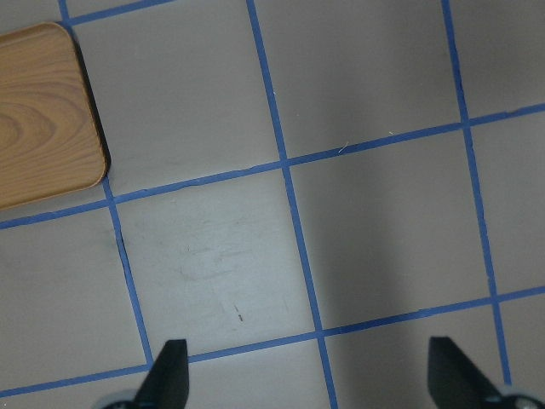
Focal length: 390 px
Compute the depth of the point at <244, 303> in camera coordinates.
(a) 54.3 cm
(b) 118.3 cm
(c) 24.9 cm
a
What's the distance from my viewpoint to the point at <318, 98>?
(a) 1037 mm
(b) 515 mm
b
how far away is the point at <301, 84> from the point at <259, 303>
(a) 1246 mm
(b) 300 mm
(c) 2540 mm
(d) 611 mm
b
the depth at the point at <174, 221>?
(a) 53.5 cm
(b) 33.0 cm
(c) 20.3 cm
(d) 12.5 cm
a
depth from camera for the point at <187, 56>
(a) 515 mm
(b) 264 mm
a
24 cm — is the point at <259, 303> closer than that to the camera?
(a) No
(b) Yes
a
